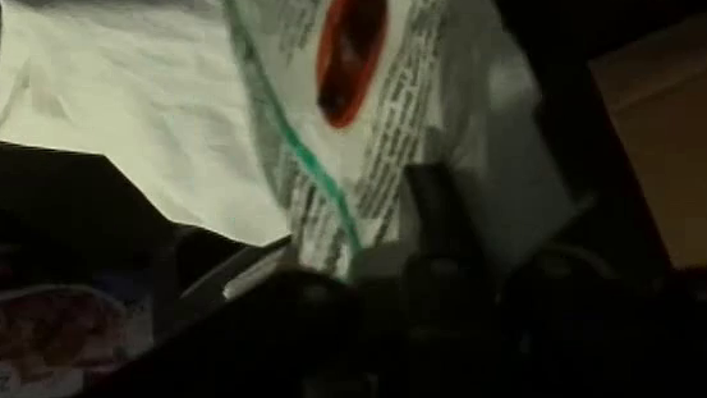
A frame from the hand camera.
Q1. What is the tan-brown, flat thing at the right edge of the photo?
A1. It looks like cardboard

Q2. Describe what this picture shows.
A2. In a dark, blurry scene, a white plastic package with printed text, a green stripe and a red-orange oval is at the dark gripper, with pale material behind it and a brown surface off to the right.

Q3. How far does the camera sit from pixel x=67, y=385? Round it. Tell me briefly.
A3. 76 cm or so.

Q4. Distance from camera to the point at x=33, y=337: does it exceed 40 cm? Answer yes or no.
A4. Yes

